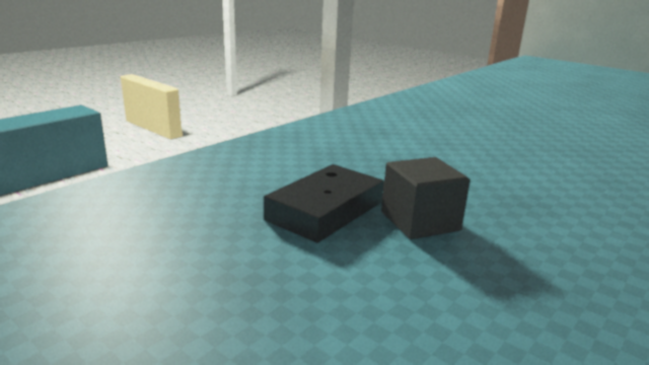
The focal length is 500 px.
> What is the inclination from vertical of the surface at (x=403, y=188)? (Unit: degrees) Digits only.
0
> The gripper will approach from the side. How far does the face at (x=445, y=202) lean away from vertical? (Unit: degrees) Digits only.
0
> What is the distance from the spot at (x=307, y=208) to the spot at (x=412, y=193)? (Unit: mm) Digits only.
62
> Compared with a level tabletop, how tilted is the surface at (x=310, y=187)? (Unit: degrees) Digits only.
0
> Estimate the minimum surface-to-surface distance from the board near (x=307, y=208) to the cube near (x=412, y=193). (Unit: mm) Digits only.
8
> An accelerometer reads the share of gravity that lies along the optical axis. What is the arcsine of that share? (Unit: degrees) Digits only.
24
